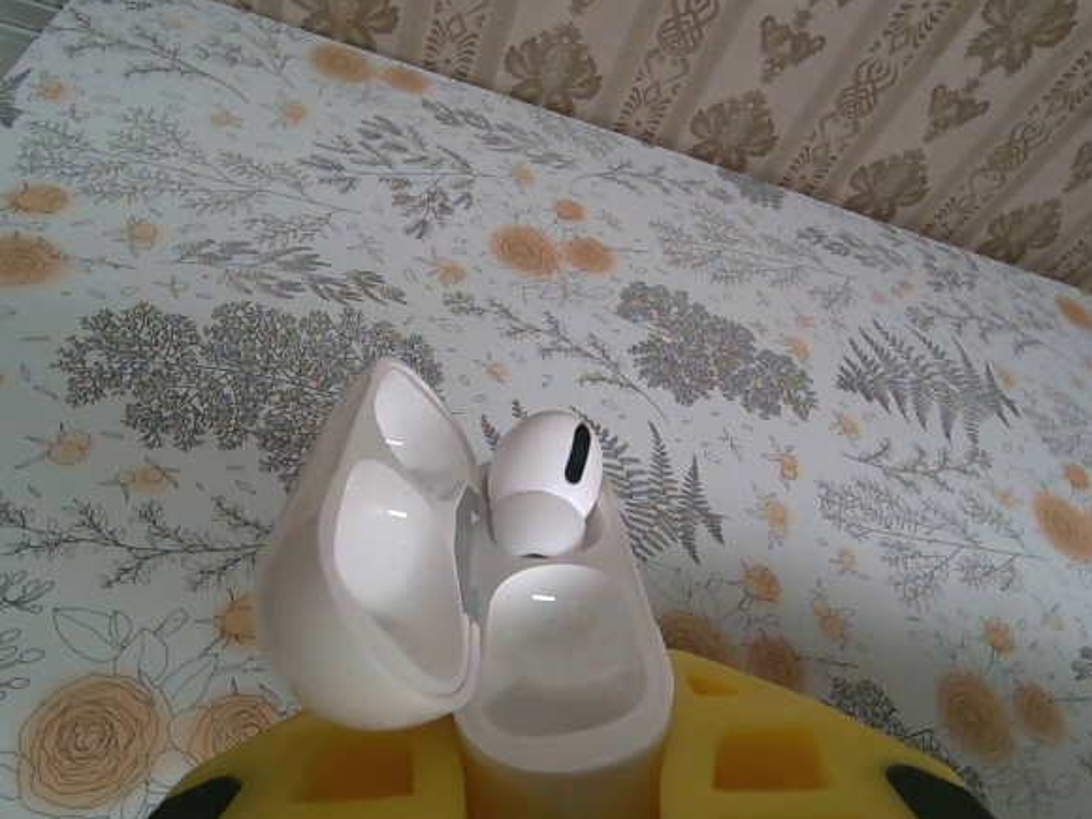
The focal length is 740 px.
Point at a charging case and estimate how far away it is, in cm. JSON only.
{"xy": [398, 618], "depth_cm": 6.3}
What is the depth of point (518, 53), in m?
0.492
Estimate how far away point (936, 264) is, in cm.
58.2
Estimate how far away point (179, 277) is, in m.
0.331
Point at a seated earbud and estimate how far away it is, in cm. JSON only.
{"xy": [545, 471], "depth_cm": 9.3}
